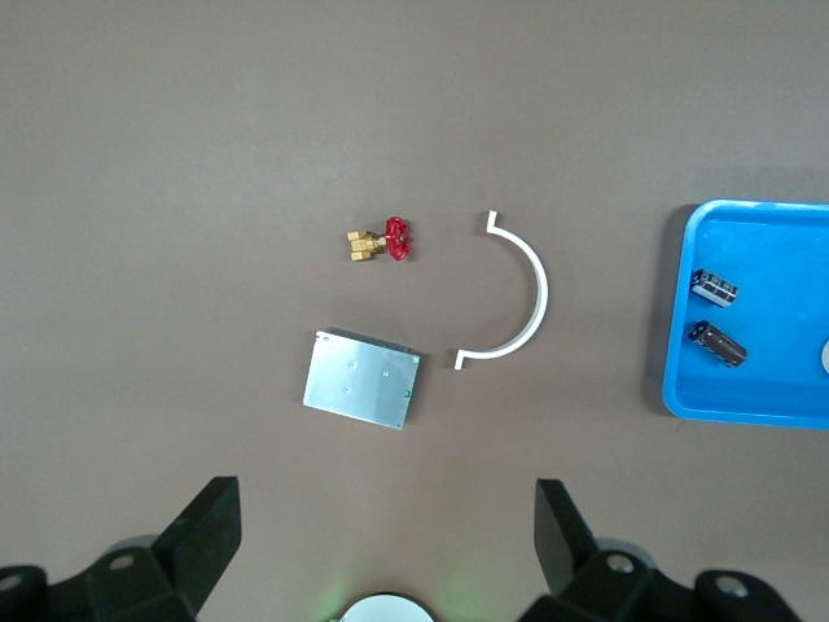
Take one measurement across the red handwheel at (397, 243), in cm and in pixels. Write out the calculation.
Real size ≈ 5.0 cm
Opposite edges: (397, 217), (397, 259)
Apparent size = 259 − 217 = 42 px
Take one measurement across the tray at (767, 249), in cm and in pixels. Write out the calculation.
Real size ≈ 26.1 cm
Opposite edges: (745, 423), (756, 202)
Apparent size = √((756 − 745)² + (423 − 202)²) = 221 px
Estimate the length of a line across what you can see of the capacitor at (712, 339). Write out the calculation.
Real size ≈ 6.8 cm
Opposite edges: (695, 326), (742, 362)
Apparent size = √((742 − 695)² + (362 − 326)²) = 59 px
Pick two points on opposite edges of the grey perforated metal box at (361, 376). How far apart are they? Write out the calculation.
Real size ≈ 12.8 cm
Opposite edges: (311, 364), (412, 390)
Apparent size = √((412 − 311)² + (390 − 364)²) = 104 px
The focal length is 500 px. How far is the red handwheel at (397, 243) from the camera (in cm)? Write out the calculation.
Depth = focal length × real size / apparent size = 500 × 5.0 / 42 = 59.5 cm
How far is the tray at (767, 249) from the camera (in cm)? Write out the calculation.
Depth = focal length × real size / apparent size = 500 × 26.1 / 221 = 59.0 cm
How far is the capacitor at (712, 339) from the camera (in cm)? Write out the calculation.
Depth = focal length × real size / apparent size = 500 × 6.8 / 59 = 57.6 cm
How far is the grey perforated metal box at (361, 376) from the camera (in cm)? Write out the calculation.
Depth = focal length × real size / apparent size = 500 × 12.8 / 104 = 61.5 cm
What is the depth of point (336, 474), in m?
0.681
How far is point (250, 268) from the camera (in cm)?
64.4
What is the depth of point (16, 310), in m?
0.674
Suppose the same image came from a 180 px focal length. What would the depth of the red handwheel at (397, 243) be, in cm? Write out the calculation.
Depth = focal length × real size / apparent size = 180 × 5.0 / 42 = 21.4 cm
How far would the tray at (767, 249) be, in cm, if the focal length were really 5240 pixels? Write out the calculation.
Depth = focal length × real size / apparent size = 5240 × 26.1 / 221 = 618.8 cm
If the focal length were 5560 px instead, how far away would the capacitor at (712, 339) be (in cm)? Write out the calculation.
Depth = focal length × real size / apparent size = 5560 × 6.8 / 59 = 640.8 cm
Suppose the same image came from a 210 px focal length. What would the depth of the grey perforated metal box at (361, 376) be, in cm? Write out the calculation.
Depth = focal length × real size / apparent size = 210 × 12.8 / 104 = 25.8 cm
